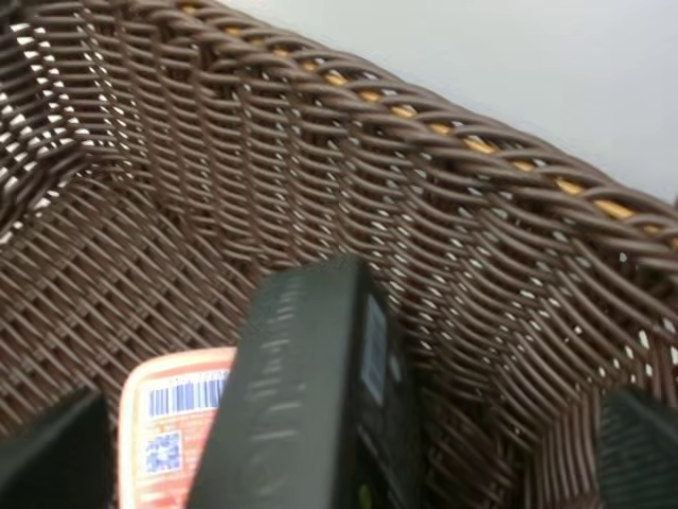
1. Judging from the image, how far is point [319, 117] from the basket at [445, 211], in cm?
Around 4.7 cm.
2. Is point [404, 443] more distant from the camera than 9 cm? True or false?
True.
3. How far is point [404, 443] located from the pink bottle at [168, 418], in cm?
Around 7.0 cm.
4. What distance is the pink bottle at [168, 418] from the camera at, in cm?
Around 18.6 cm.
5. Along the viewing direction, how far away is point [319, 117], in cm?
Around 18.9 cm.
6. closer one? point [175, 346] / point [470, 132]
Point [470, 132].
7. How do point [433, 338] and the basket at [445, 211] compare, which is closer to the camera?
The basket at [445, 211].
